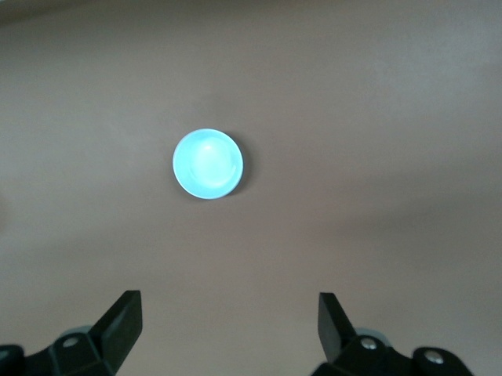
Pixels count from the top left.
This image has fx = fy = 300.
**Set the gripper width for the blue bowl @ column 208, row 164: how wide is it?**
12.5 centimetres.

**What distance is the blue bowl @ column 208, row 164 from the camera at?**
56.2 centimetres.

